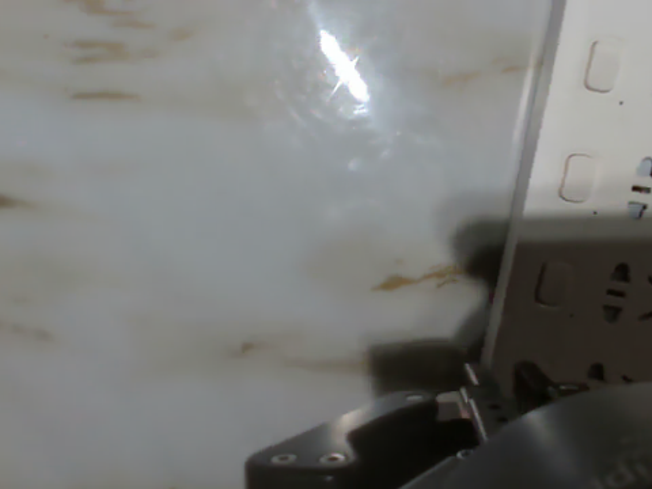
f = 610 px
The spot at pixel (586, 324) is 1.1 inches above the tabletop.
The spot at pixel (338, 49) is 0.0 inches above the tabletop.
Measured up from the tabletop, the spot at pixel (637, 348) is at 1.1 inches.
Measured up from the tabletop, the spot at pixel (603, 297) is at 1.1 inches.
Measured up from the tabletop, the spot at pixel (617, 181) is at 1.1 inches.
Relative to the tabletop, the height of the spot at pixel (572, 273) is 1.1 inches.
